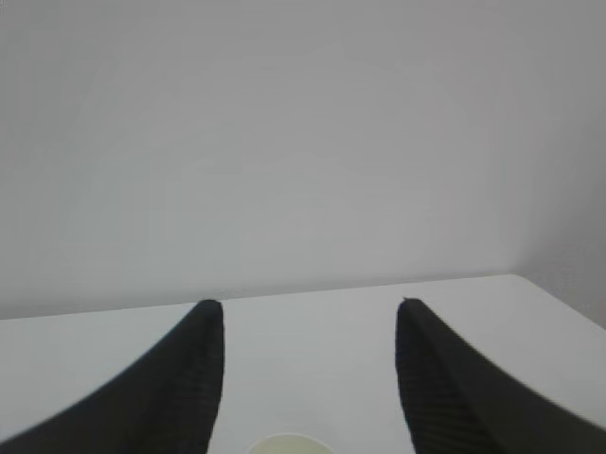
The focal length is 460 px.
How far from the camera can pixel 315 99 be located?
509 mm

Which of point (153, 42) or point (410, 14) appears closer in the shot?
point (153, 42)

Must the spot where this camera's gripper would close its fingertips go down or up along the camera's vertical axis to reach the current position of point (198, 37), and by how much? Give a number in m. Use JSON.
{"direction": "up", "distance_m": 0.190}

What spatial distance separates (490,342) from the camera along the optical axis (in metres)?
0.619

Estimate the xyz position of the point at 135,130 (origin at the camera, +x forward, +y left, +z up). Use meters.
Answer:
(0.442, 0.158, 0.076)

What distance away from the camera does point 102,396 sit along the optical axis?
0.077 metres

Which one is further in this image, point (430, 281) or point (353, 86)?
point (430, 281)

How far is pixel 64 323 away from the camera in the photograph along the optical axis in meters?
0.453

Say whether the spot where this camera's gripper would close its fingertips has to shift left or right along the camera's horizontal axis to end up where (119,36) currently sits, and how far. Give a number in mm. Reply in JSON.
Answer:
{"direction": "left", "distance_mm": 157}

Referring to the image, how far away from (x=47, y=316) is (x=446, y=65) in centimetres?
51.6

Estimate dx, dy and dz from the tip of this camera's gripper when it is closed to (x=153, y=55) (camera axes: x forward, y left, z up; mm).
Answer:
(295, 135, 170)

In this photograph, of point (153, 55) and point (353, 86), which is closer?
point (153, 55)

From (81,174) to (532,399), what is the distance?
1.460ft

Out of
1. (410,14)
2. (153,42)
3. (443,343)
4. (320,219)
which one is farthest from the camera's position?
(320,219)

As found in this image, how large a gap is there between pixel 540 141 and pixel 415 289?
29.5cm

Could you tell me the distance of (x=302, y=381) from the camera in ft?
1.506

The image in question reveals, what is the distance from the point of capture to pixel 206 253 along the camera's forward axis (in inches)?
21.59

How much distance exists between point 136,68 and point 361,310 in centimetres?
39.2

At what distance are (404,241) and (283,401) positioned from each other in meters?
0.342

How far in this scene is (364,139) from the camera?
1.857ft

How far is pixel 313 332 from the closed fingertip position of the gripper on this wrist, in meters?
0.431

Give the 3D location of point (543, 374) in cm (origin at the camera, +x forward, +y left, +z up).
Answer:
(58.3, -29.8, -20.2)

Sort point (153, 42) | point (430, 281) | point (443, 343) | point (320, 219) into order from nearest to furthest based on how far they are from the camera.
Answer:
1. point (443, 343)
2. point (153, 42)
3. point (320, 219)
4. point (430, 281)

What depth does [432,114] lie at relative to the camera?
59.3 cm

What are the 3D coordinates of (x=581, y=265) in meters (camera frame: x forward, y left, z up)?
(0.971, -0.576, -0.111)

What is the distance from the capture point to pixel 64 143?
421 mm

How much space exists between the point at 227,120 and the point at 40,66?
0.168 m
